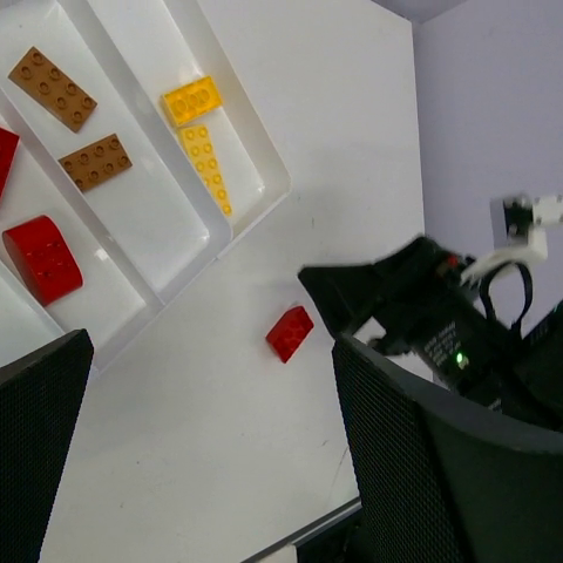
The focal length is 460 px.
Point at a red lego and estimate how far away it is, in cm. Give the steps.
Location: (40, 255)
Edge pixels: (23, 222), (62, 295)
Apparent span = sqrt((62 - 23)**2 + (295 - 222)**2) = 83 px
Actual span ~ 5.9 cm
Distance = focal length * actual span / apparent span = 460 * 5.9 / 83 = 32.7 cm
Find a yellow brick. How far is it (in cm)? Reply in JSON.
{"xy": [195, 99], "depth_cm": 43.9}
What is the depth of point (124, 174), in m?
0.411
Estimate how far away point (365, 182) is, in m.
0.635
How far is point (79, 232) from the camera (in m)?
0.386
